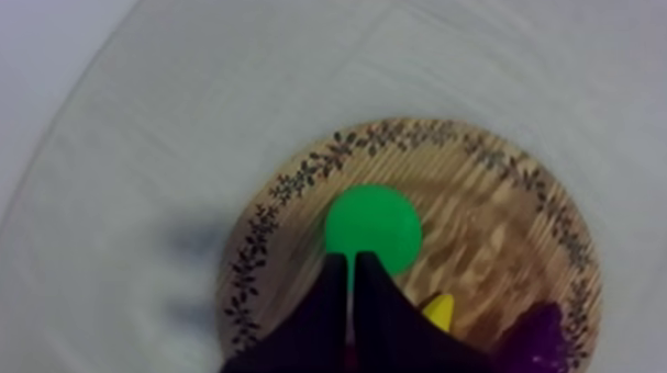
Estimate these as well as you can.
Quick one: depth of the pear @ (373, 223)? Tell me briefly.

28.1 centimeters, roughly.

Quick one: depth of the point at (154, 21)? Tell me briefly.

37.3 centimeters from the camera.

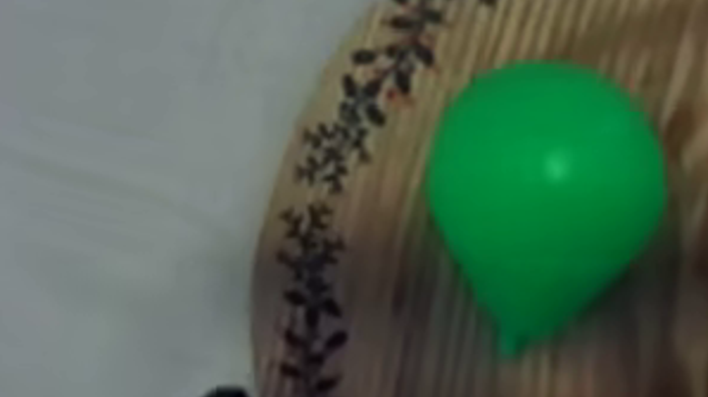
Quick one: depth of the point at (393, 391)? Tell me briefly.

31.2 centimeters, roughly.

Quick one: depth of the pear @ (545, 184)? Tell me briefly.

24.1 centimeters from the camera.

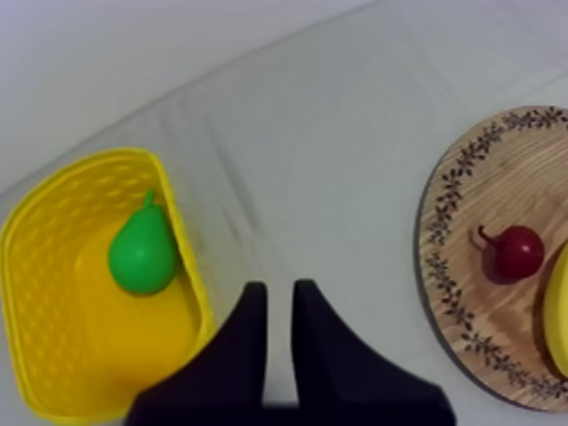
Quick one: depth of the point at (536, 181)? Tell me briefly.

41.4 centimeters, roughly.

Quick one: depth of the pear @ (142, 254)? Tell me briefly.

38.0 centimeters from the camera.

